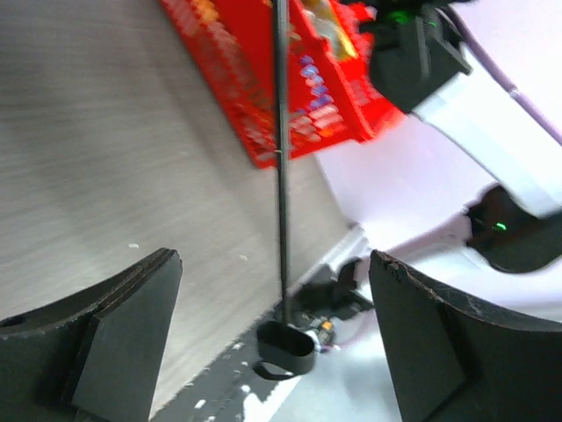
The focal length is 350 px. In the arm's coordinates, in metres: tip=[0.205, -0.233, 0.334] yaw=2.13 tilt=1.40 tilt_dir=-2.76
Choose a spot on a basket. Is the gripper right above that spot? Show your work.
Basket: at (336, 107)
Where the gripper would land: (46, 324)
Gap right in the picture ≈ 0.232 m
Gap up in the picture ≈ 0.303 m
Picture right, in the arm's axes = (cos(yaw), sin(yaw)) = (cos(2.13), sin(2.13)) = (-0.531, 0.848)
Picture up, in the arm's axes = (-sin(yaw), cos(yaw)) = (-0.848, -0.531)
Move = gap right × picture right + gap up × picture up = 0.232 × (-0.531, 0.848) + 0.303 × (-0.848, -0.531) = (-0.380, 0.036) m
Target = tip + move = (0.205, -0.233) + (-0.380, 0.036) = (-0.175, -0.197) m
Length of the move = √((-0.380)² + 0.036²) = 0.382 m
Lined up (within 0.02 m)? 0.382 ≥ 0.02, so no
